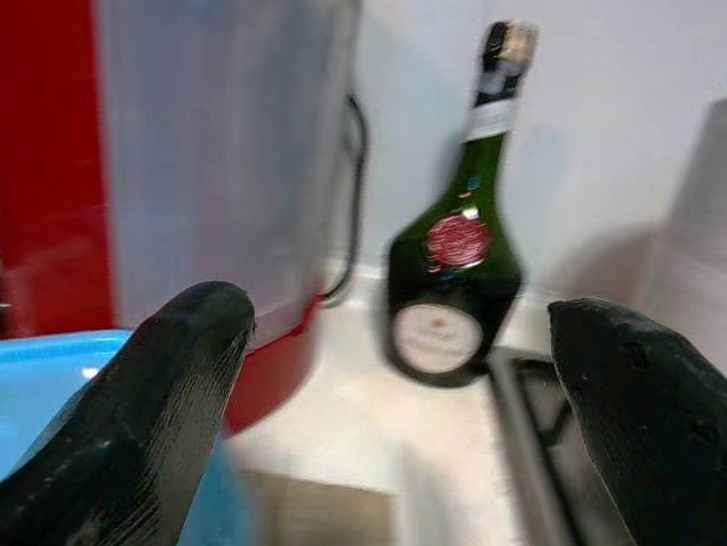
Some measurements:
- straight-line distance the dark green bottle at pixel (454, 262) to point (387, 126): 13.3 centimetres
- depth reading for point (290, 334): 29.9 centimetres
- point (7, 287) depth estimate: 21.0 centimetres
